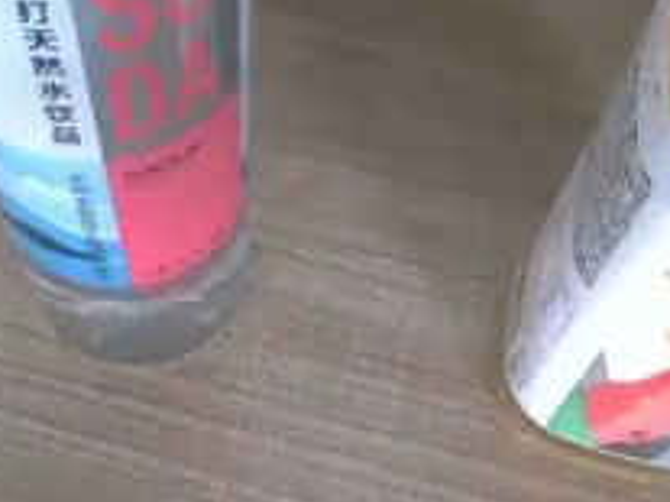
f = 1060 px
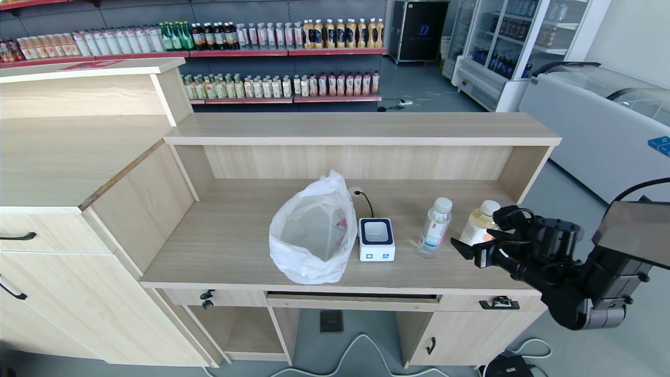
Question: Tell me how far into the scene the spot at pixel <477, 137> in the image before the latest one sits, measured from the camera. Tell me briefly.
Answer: Maybe 31.3 cm.

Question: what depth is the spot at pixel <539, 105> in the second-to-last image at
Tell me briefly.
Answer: 31.9 cm, roughly.

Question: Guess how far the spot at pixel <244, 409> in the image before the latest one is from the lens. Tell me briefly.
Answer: It's about 27.3 cm away.

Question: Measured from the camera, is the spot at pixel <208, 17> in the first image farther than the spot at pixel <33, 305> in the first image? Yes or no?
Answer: No

